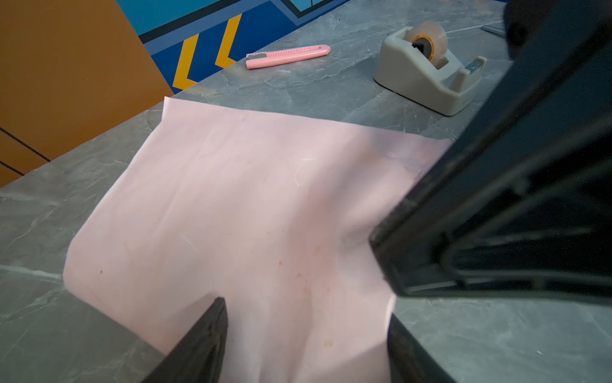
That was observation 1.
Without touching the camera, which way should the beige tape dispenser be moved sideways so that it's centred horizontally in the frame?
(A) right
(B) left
(B)
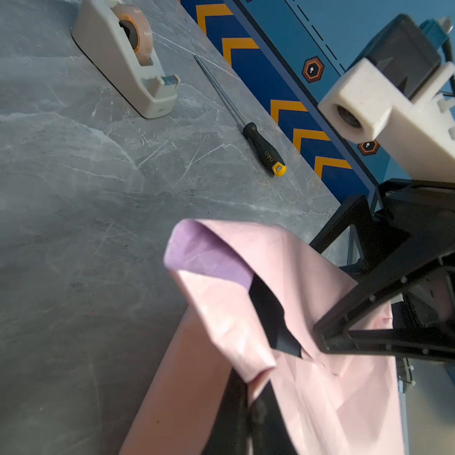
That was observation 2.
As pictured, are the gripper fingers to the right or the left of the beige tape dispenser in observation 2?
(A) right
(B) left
(A)
